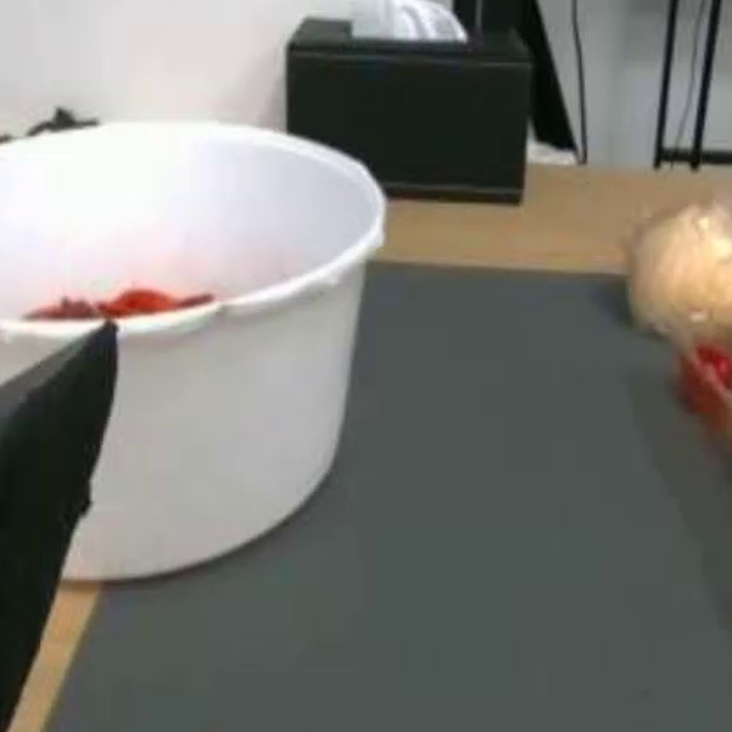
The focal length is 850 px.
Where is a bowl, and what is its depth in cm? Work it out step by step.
Pixel: (263, 219)
Edge pixels: (76, 132), (217, 554)
Apparent size = sqrt((217 - 76)^2 + (554 - 132)^2) = 445 px
True size ≈ 22.2 cm
Depth = focal length * true size / apparent size = 850 * 22.2 / 445 = 42.4 cm
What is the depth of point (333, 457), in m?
0.394
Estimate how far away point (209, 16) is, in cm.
80.7
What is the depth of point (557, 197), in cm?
74.4
